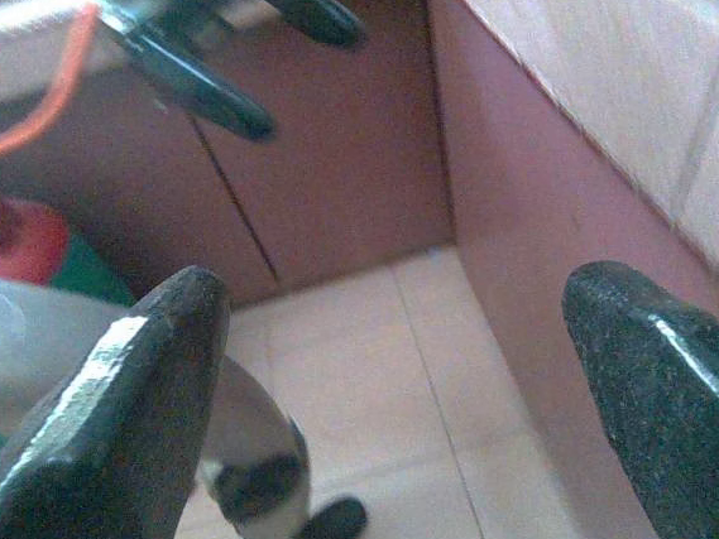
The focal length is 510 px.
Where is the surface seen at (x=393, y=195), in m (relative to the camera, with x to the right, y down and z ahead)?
(0.063, -0.137, 0.915)

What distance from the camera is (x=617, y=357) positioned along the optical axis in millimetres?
81

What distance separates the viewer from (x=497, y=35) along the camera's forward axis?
306mm

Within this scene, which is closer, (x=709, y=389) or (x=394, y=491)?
(x=709, y=389)

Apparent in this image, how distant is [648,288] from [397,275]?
40.02 inches

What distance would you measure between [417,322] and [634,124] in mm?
828

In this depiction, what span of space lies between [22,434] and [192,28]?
238 mm

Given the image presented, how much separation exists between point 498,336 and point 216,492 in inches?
23.12

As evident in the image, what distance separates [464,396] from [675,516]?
2.760 feet

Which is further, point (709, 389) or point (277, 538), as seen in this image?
point (277, 538)

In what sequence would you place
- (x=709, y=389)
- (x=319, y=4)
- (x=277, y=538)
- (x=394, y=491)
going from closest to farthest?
(x=709, y=389) < (x=319, y=4) < (x=277, y=538) < (x=394, y=491)

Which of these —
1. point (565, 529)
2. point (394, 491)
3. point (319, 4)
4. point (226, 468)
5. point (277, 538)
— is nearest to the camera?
point (319, 4)

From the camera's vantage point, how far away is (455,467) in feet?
2.650

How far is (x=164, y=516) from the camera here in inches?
2.80

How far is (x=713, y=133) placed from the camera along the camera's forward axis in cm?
15.0

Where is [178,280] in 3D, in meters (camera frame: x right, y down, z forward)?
(-0.033, 0.002, 0.092)

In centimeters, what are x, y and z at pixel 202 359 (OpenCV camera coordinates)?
(-2.6, 1.5, 8.4)

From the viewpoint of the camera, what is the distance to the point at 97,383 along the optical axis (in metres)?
0.064

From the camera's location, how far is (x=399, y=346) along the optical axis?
0.977m

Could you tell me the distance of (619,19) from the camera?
0.180 metres

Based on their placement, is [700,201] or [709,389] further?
[700,201]

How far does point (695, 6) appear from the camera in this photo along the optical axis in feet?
0.473

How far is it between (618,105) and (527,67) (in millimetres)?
97
